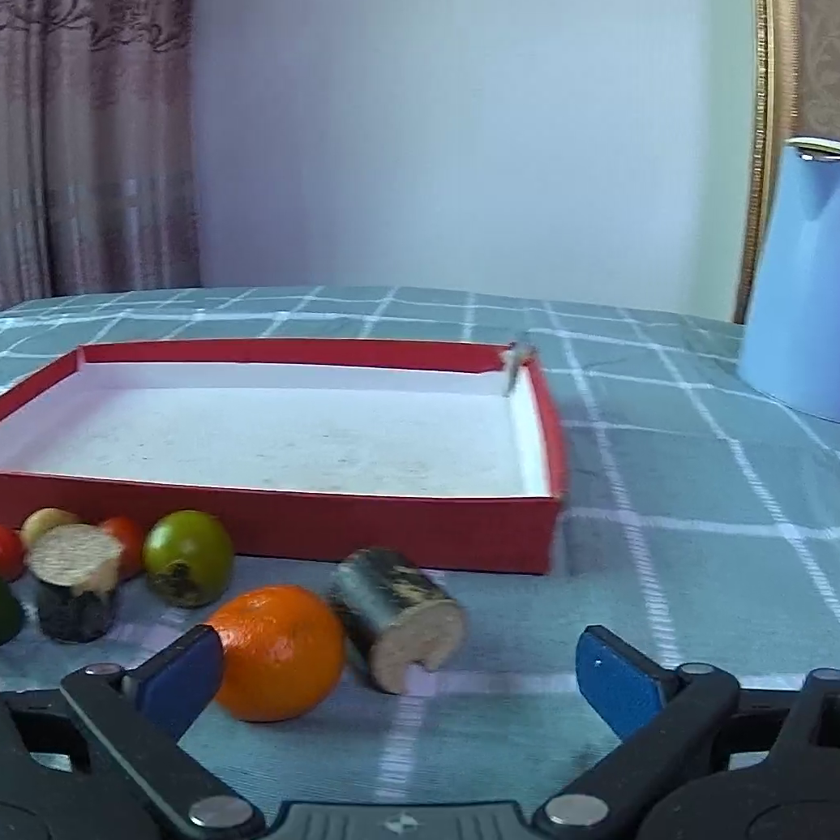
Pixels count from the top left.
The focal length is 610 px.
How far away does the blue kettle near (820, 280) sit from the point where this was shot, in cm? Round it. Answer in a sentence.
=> Relative to the camera, the blue kettle near (820, 280) sits at a depth of 39 cm.
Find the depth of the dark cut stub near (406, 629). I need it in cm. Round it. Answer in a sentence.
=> The z-distance from the camera to the dark cut stub near (406, 629) is 18 cm.
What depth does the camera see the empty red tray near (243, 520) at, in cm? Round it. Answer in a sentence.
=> The range from the camera to the empty red tray near (243, 520) is 24 cm.
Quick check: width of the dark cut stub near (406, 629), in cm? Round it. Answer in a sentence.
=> In reality, the dark cut stub near (406, 629) is 3 cm wide.
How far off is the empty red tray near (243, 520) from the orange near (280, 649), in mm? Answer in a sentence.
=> A straight line from the orange near (280, 649) to the empty red tray near (243, 520) would be 89 mm long.
